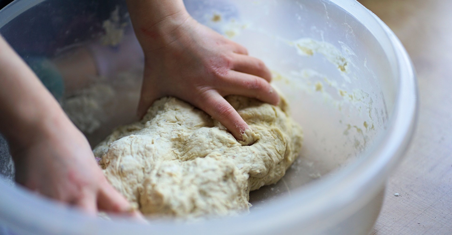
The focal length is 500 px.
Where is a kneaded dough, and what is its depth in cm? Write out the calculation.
Location: (198, 157)
Edges: (104, 169), (299, 144)
Span in the image = √((299 - 104)² + (169 - 144)²) = 197 px
True span ≈ 20.0 cm
Distance = focal length · true span / span in the image = 500 · 20.0 / 197 = 50.8 cm
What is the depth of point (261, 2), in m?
0.66
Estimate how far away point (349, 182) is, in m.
0.40
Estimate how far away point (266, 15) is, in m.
0.67
